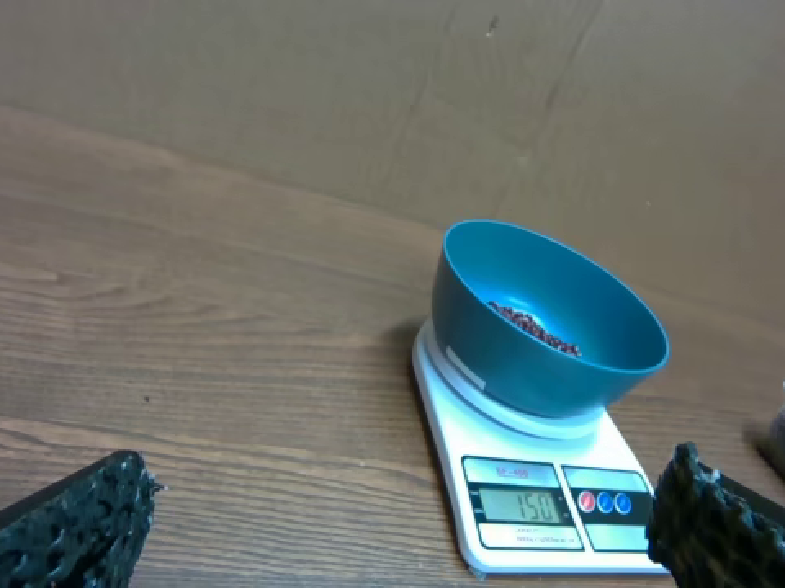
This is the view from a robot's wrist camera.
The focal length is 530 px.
With the camera held level facing south, which way from centre lies the display at (511, 505), west or east? west
To get the display at (511, 505) centred in the shot as soon as possible, should the camera turn right or left? right
